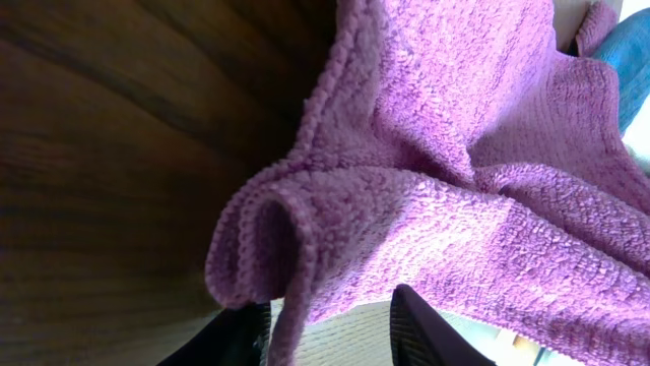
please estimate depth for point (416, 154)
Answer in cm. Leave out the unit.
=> 11.4
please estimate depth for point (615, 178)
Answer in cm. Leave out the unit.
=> 21.1
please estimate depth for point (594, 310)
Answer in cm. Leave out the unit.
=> 15.0
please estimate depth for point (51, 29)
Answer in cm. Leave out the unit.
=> 4.7
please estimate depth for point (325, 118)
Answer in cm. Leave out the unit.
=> 8.0
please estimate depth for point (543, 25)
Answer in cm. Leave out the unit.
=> 18.5
